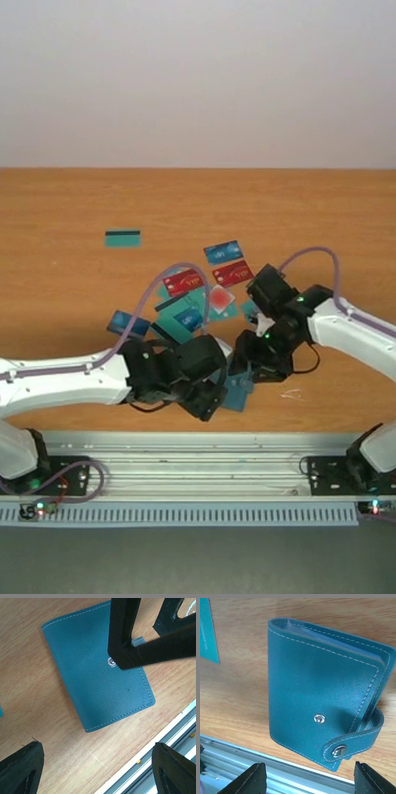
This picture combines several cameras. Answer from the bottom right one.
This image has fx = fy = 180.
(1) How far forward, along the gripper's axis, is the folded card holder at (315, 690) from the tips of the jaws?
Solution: 3.7 cm.
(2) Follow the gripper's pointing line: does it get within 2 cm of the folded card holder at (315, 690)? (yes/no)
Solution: No.
